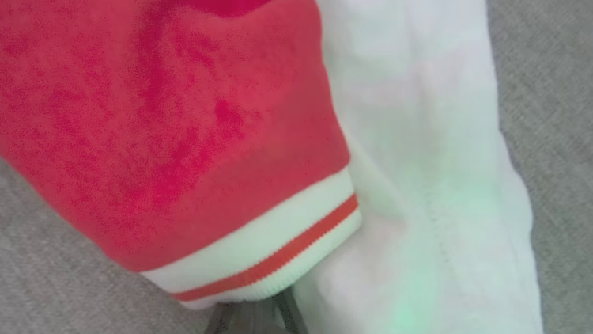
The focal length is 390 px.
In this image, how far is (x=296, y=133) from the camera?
0.283 feet

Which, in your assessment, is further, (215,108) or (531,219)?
(531,219)

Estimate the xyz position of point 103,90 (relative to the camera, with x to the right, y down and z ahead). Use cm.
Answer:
(-3.8, -1.5, 7.7)

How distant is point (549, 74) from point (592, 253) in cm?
5.7

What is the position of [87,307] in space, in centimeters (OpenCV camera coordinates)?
(-5.2, 3.5, 8.8)

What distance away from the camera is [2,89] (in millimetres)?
76

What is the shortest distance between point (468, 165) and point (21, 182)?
11.7cm

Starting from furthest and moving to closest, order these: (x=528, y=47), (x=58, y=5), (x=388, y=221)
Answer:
(x=528, y=47) > (x=388, y=221) > (x=58, y=5)

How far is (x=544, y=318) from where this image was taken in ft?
0.333

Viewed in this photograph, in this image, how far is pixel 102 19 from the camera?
0.078 metres

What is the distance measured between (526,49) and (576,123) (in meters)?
0.028

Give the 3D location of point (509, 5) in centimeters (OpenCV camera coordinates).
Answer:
(6.9, -5.1, 14.5)

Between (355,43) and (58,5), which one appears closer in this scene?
(58,5)

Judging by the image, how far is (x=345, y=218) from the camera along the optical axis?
0.094m

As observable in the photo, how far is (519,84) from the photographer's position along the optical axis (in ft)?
0.431

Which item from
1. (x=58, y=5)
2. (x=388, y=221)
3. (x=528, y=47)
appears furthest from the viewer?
(x=528, y=47)

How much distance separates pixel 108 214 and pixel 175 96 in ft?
0.091

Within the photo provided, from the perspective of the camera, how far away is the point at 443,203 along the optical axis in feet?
0.342

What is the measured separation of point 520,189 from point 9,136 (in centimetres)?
12.5

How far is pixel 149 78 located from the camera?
0.263 feet

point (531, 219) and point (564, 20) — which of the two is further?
point (564, 20)

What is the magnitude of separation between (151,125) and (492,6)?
11.9 cm

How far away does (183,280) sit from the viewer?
8.1 cm
